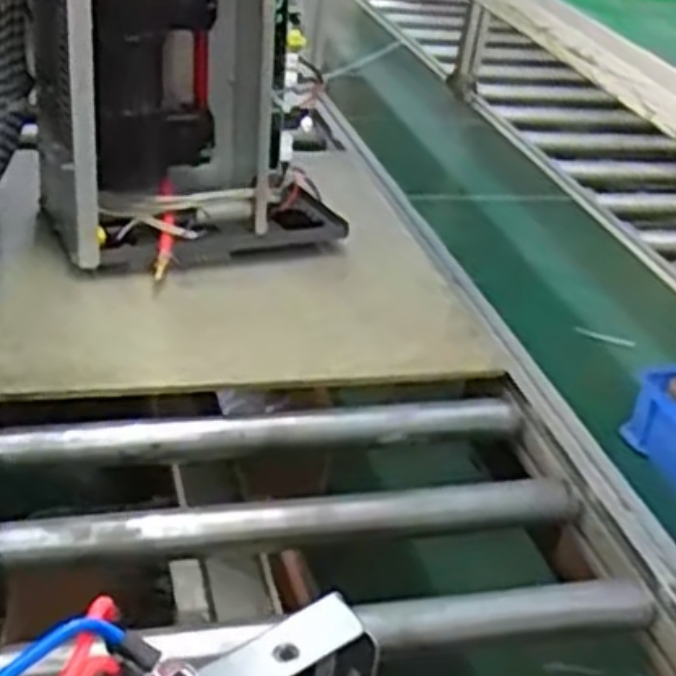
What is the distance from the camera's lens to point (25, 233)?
1451 millimetres

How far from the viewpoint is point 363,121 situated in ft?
6.779

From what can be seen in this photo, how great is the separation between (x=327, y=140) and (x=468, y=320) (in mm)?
686

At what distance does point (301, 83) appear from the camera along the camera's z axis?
137.2cm

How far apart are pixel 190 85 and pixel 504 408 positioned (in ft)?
1.869

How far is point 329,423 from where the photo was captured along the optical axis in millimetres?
1202

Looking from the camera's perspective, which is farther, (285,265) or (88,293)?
(285,265)

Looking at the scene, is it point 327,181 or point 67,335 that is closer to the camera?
point 67,335

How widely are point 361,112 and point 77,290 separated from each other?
3.048 feet

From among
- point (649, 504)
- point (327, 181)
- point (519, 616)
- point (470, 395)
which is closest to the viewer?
point (519, 616)

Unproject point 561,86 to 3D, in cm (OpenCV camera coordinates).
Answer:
(44.7, -50.3, 213.4)

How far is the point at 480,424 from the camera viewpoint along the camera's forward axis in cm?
124.8

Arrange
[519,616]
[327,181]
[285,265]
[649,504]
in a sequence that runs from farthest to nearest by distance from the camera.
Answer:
[327,181] > [285,265] > [649,504] > [519,616]

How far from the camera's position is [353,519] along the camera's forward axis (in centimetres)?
105.8

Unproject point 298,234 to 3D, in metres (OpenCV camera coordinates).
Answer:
(-0.056, -0.144, 1.471)

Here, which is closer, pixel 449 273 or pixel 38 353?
pixel 38 353

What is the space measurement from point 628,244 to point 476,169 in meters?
0.469

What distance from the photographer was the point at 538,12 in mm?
1271

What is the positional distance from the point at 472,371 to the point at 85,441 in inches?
18.36

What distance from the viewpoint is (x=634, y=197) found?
6.714 ft

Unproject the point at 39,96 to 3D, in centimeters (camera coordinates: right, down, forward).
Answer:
(-39.8, -32.2, 139.1)

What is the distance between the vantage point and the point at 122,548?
0.981 meters

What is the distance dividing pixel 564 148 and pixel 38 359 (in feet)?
4.193
